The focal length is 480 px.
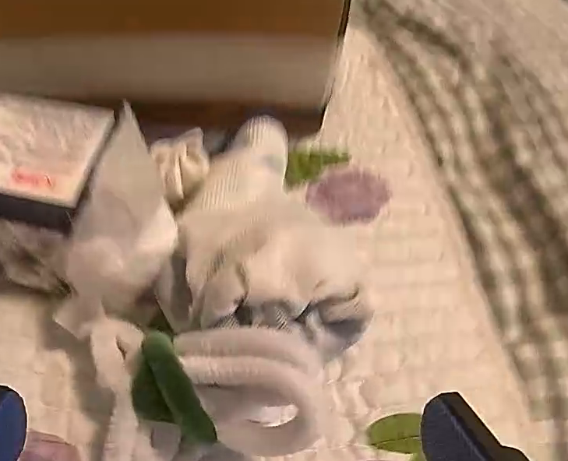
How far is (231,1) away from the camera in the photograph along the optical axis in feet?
0.682

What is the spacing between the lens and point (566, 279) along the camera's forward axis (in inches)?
8.60

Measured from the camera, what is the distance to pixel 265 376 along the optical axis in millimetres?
128

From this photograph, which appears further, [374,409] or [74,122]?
[74,122]

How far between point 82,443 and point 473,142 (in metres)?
0.267

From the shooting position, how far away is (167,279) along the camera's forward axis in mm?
173

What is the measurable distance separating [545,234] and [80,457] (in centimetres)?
24.6

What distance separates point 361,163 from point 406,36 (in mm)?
143

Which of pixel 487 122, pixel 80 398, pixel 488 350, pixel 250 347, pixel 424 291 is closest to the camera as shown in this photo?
pixel 250 347

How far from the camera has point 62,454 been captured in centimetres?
14.3

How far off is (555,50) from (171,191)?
0.338 meters

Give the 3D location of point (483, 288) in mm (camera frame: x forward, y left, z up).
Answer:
(221, -99, -27)

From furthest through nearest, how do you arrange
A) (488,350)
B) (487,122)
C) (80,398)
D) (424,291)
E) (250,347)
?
(487,122) → (424,291) → (488,350) → (80,398) → (250,347)

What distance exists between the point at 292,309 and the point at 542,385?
125 mm

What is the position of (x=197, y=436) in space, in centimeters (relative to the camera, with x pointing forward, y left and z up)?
(13.7, 2.6, -6.4)

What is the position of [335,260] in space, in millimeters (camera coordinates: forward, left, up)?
(159, -17, -10)

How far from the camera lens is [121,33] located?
217 mm

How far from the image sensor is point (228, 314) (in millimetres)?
143

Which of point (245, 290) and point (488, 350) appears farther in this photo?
point (488, 350)

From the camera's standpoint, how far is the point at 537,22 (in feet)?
1.189

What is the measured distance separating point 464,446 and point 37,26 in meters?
0.251

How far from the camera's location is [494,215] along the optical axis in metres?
0.251

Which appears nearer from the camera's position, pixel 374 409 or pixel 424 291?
pixel 374 409
